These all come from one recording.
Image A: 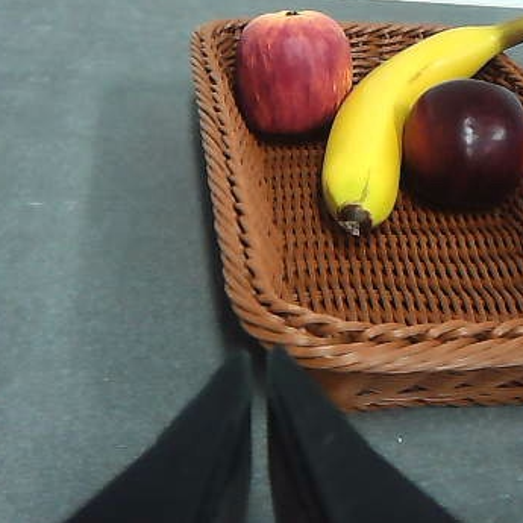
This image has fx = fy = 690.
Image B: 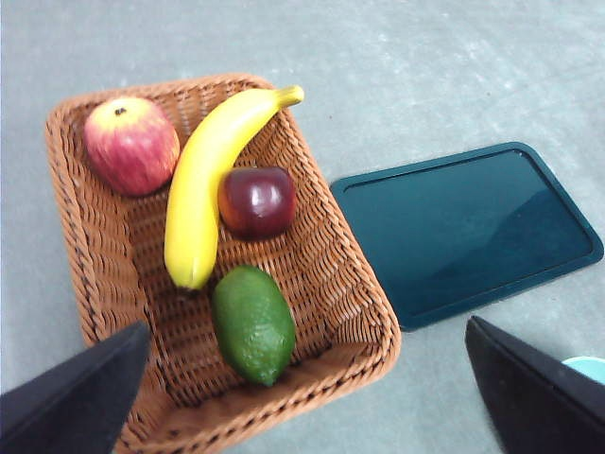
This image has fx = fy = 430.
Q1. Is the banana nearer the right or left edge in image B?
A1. left

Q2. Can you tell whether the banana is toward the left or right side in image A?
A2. right

